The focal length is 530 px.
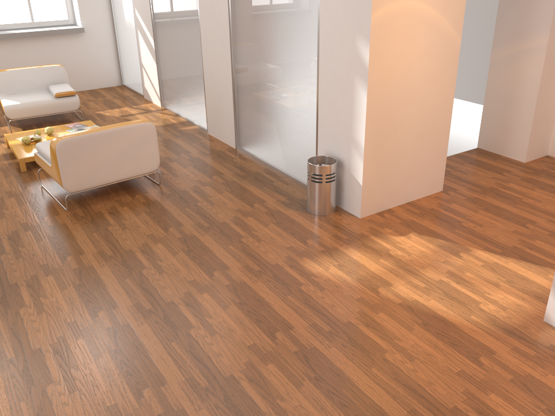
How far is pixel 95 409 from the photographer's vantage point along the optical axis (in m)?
2.63

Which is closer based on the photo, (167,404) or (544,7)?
(167,404)

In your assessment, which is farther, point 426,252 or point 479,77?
point 479,77

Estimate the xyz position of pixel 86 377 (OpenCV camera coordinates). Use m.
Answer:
(-1.01, 0.89, 2.83)

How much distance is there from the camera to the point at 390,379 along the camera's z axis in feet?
9.11

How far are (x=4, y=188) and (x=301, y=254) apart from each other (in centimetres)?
311

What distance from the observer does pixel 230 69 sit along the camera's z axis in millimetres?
5690

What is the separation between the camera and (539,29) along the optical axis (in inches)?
199

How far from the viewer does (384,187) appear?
4.47m

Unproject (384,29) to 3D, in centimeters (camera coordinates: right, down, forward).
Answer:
(78, -130, 386)

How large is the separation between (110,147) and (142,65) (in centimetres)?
378

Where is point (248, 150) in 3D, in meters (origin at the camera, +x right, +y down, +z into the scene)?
(-0.32, -0.63, 5.86)

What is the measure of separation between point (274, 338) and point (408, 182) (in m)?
2.16

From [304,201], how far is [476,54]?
171 inches

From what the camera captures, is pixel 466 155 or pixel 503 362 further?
pixel 466 155

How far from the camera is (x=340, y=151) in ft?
14.5

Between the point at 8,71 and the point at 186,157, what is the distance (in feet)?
10.3

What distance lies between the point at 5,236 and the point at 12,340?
1428mm

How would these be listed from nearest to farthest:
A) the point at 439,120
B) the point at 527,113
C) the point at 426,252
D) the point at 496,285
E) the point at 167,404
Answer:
the point at 167,404 < the point at 496,285 < the point at 426,252 < the point at 439,120 < the point at 527,113

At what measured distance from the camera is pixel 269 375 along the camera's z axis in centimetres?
282

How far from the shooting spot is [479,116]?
1013 cm

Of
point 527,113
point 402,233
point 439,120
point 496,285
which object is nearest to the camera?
point 496,285

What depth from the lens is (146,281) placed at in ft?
11.9
